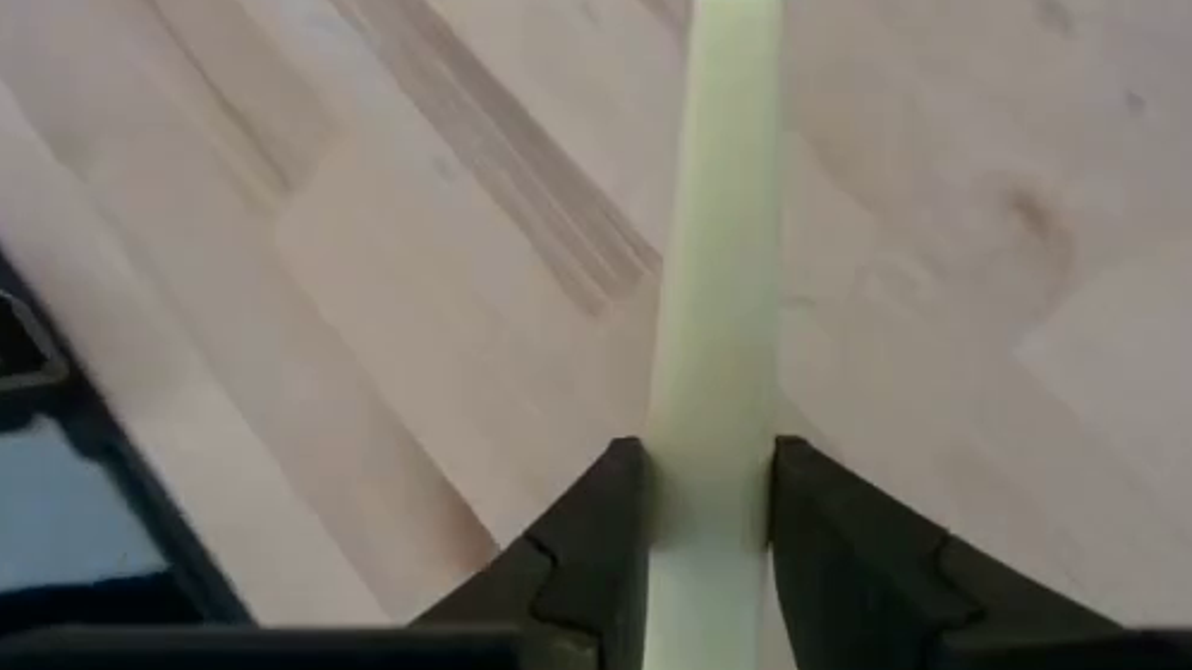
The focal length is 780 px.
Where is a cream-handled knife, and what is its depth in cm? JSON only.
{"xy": [716, 321], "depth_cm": 9.4}
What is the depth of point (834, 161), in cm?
19.5
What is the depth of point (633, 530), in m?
0.077
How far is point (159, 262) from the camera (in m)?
0.267
